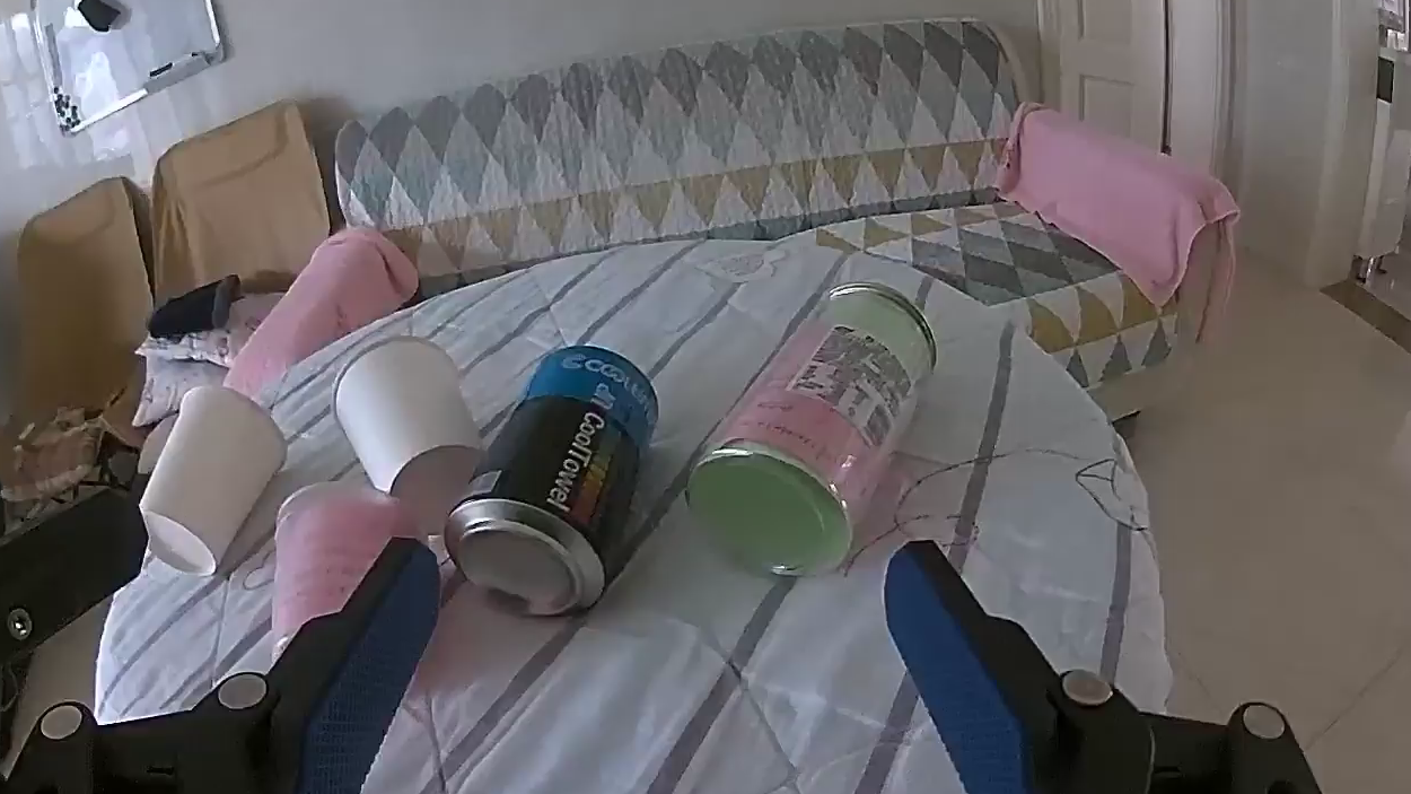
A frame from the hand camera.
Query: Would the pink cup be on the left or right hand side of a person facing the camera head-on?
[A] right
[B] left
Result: A
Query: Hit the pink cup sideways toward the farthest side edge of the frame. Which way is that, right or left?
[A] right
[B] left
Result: A
